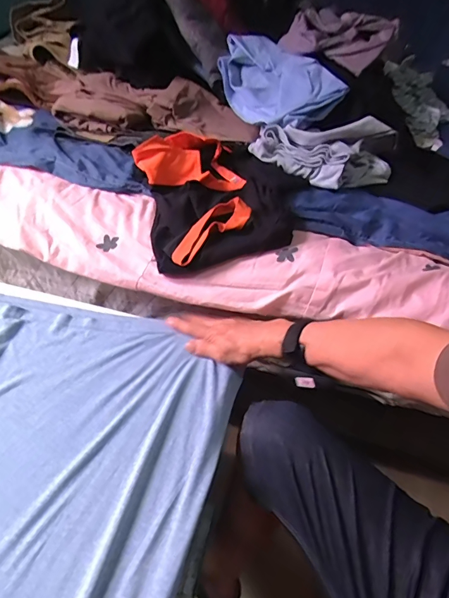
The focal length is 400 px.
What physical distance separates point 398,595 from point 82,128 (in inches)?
36.10

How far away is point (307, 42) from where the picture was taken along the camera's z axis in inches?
33.20

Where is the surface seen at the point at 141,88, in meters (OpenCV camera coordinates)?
(-0.191, -0.485, 0.920)

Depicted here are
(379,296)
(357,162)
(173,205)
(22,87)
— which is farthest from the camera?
(22,87)

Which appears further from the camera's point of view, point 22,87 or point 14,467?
point 22,87

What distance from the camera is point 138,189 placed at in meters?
0.704

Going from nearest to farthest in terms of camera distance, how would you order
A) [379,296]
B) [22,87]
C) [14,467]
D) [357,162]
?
1. [14,467]
2. [379,296]
3. [357,162]
4. [22,87]

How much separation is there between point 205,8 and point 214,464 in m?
0.939

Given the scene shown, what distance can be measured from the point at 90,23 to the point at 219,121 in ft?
1.193

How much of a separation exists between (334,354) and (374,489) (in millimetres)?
179

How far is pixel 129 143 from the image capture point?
30.37 inches

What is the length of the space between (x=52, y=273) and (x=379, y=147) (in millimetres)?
645

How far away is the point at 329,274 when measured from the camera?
581mm

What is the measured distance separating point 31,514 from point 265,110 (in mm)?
782

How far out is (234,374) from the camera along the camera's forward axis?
1.942ft

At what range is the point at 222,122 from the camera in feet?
2.847

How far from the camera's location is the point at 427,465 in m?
0.795

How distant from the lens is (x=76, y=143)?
78.7 cm

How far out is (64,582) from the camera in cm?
40.7

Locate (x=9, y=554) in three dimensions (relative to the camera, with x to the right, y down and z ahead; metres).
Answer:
(-0.225, 0.268, 0.419)

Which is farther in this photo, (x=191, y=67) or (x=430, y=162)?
(x=191, y=67)

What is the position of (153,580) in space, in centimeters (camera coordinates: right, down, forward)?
(-7.3, 29.1, 41.2)

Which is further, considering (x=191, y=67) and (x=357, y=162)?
(x=191, y=67)
